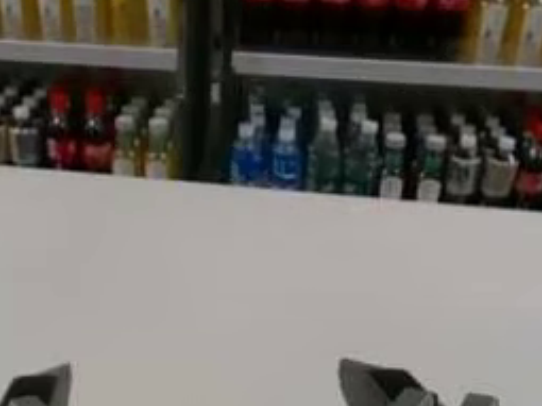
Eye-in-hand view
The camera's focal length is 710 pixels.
3D distance between the surface at (213, 258) and the surface at (421, 164): 102 centimetres.
more remote of the surface at (35, 283) and the surface at (421, 164): The surface at (421, 164).
the surface at (94, 75)–the surface at (83, 249) distance: 116 centimetres.
the surface at (83, 249) z distance from camera: 52 centimetres.
the surface at (130, 45) camera range: 142 centimetres.
the surface at (213, 258) depth from viewpoint: 52 centimetres.
distance the surface at (315, 132) to the surface at (130, 45): 41 centimetres.
